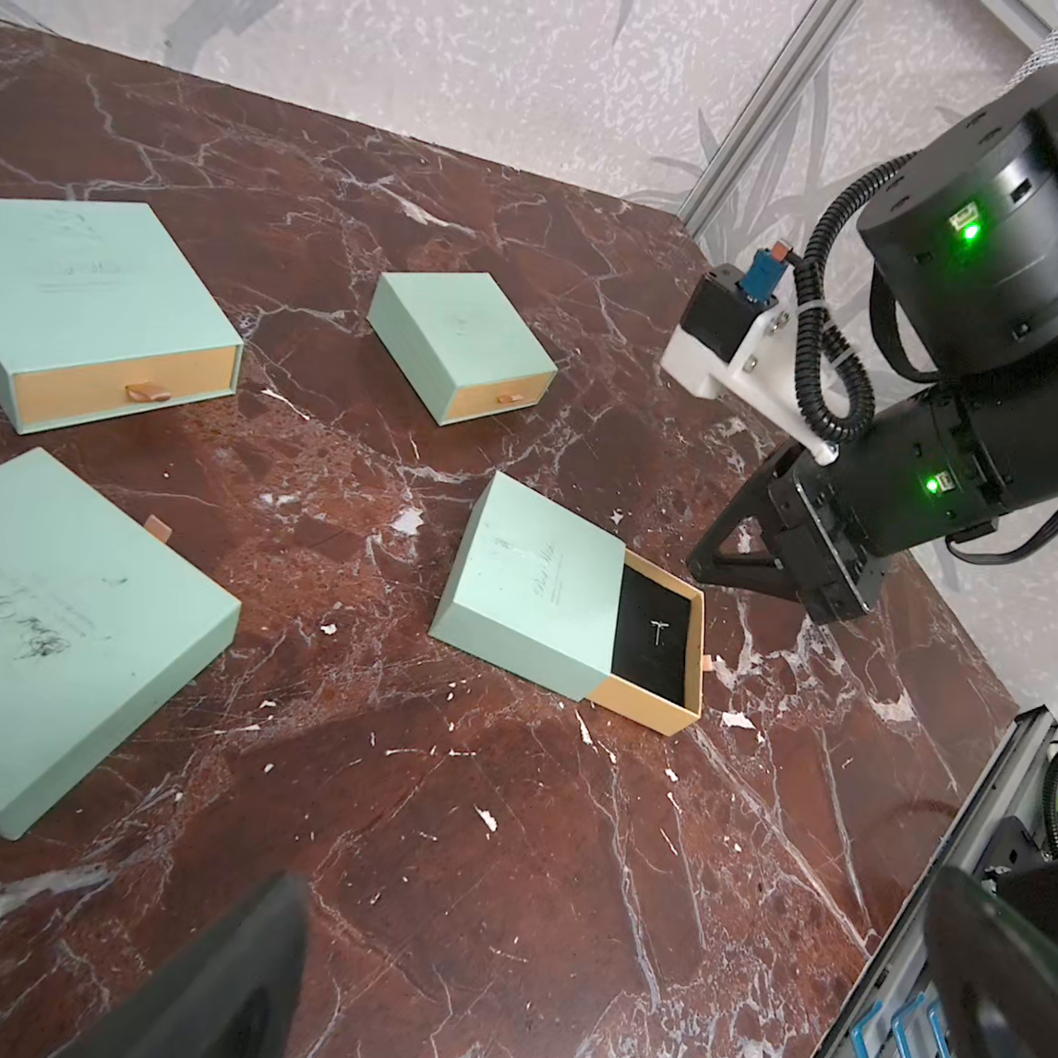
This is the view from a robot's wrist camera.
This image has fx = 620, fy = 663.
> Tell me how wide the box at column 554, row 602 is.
I'd say 3.8in.
